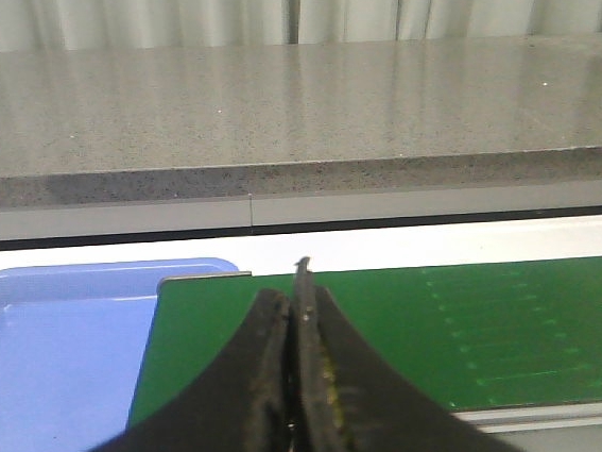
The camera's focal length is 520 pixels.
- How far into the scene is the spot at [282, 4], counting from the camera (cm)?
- Its depth is about 106.2 cm.
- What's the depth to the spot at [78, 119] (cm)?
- The spot at [78, 119] sits about 71.9 cm away.
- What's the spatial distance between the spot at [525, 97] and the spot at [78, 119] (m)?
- ~0.640 m
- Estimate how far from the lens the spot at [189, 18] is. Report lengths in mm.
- It's 1081 mm away.
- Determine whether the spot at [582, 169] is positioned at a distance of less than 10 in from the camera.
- No
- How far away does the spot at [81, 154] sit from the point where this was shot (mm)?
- Close to 611 mm.
